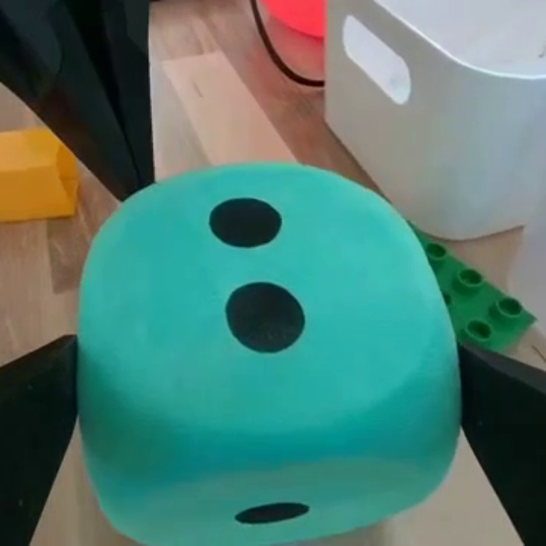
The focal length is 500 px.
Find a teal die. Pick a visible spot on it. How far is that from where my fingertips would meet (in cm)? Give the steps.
Where the fingertips would meet: pixel (270, 358), depth ≈ 10.9 cm
Teal die: pixel (270, 387), depth ≈ 9.5 cm
Ahead = object depth - fingertip depth = 9.5 - 10.9 = -1.4 cm
Right of the fingertips ≈ -0.1 cm
Down from the fingertips ≈ 0.3 cm
Total distance = √(ahead² + right² + down²) = √((-1.4)² + (-0.1)² + 0.3²) = 1.4 cm
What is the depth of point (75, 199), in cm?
24.3
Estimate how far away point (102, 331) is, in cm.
10.2
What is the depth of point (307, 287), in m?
0.104
